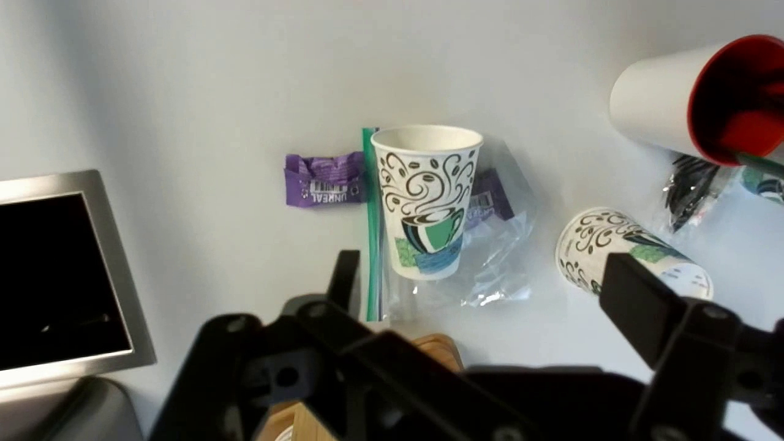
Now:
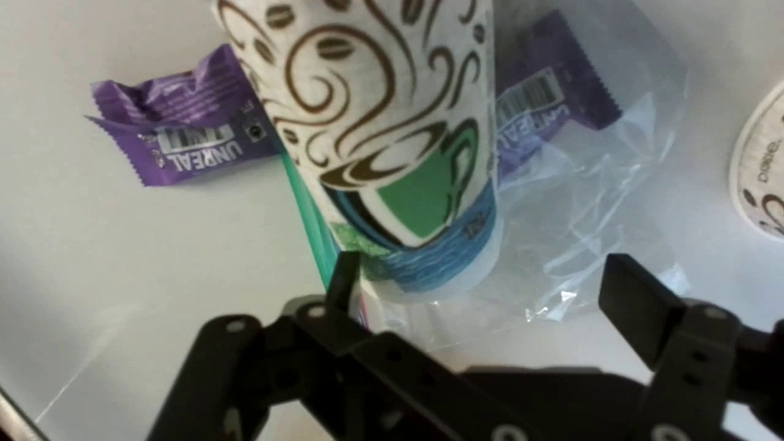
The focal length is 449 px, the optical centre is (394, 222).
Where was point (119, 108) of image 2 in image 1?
[296, 166]
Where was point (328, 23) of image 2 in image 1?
[429, 171]
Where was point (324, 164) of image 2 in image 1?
[407, 214]
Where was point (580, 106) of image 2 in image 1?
[498, 209]
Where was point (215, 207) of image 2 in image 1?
[318, 222]
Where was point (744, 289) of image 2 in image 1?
[558, 308]
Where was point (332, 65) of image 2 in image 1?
[426, 182]
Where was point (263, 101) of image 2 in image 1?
[385, 185]
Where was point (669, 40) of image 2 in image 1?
[536, 189]
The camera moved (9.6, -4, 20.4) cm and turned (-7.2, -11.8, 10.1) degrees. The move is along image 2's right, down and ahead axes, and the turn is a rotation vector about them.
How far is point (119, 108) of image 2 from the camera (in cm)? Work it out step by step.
Same point in image 1: (296, 166)
Lens distortion: small
With the camera's turn undone = (296, 166) rotated by (7.2, 11.8, -10.1) degrees = (375, 120)
Shift in x = 375 - 119 = 256 px
Pixels from centre = 375 - 394 = -19 px
Depth = (focal length * move right - pixels from centre * move ahead) / shift = (449 * 9.6 - (-19) * 20.4) / 256 = (4310.4 - (-387.6)) / 256 = 4698 / 256 = 18.4 cm
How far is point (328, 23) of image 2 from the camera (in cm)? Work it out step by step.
Same point in image 1: (429, 171)
Lens distortion: small
With the camera's turn undone = (429, 171) rotated by (7.2, 11.8, -10.1) degrees = (511, 96)
Shift in x = 511 - 328 = 183 px
Pixels from centre = 511 - 394 = 117 px
Depth = (focal length * move right - pixels from centre * move ahead) / shift = (449 * 9.6 - 117 * 20.4) / 183 = (4310.4 - 2386.8) / 183 = 1923.6 / 183 = 10.5 cm
